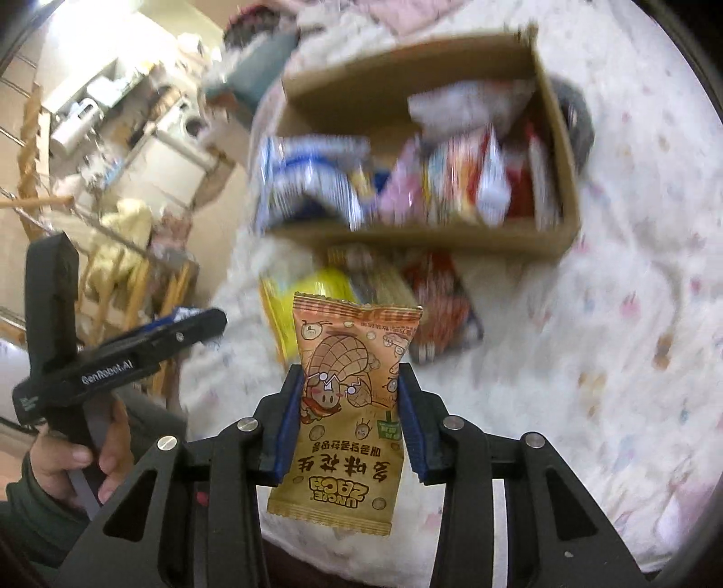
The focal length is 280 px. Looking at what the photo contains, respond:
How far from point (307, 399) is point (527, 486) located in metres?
0.09

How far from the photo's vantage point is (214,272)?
149.2 centimetres

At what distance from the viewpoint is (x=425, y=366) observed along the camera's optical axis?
21.6 centimetres

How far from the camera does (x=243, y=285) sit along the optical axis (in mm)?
385

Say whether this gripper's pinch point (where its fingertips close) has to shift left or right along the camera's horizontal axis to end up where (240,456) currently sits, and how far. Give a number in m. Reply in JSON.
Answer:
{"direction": "left", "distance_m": 0.031}

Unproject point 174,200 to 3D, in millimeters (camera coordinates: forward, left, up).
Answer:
(2084, 1621, 928)

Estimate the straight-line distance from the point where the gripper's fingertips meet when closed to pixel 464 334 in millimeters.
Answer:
120

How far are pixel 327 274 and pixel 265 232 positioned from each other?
0.09 metres

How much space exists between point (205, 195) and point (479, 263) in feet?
8.55

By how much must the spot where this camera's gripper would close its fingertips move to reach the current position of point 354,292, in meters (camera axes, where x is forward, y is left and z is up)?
(0.126, -0.003, 0.044)

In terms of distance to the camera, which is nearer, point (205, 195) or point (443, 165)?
point (443, 165)

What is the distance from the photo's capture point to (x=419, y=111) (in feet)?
0.62

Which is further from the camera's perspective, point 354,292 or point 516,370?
point 354,292

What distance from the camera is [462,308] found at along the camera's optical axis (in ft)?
0.70

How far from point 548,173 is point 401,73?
18.3cm

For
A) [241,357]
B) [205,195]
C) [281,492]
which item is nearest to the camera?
[281,492]

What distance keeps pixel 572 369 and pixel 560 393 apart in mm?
19

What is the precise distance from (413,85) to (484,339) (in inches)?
10.57

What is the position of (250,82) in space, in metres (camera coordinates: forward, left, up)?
(0.451, 0.222, 0.487)

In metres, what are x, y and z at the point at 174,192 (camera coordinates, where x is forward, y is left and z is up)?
(2.077, 1.634, 1.015)

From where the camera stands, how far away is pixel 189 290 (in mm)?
1615

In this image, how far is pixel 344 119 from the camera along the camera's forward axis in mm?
315

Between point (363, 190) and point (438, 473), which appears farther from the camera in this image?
point (363, 190)

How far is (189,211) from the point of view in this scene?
2.21m

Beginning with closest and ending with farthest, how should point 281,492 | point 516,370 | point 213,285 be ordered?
1. point 281,492
2. point 516,370
3. point 213,285

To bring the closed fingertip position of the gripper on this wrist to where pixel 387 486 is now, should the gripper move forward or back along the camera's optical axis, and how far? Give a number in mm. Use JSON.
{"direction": "back", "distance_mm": 35}

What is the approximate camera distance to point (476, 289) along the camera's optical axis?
0.22 meters
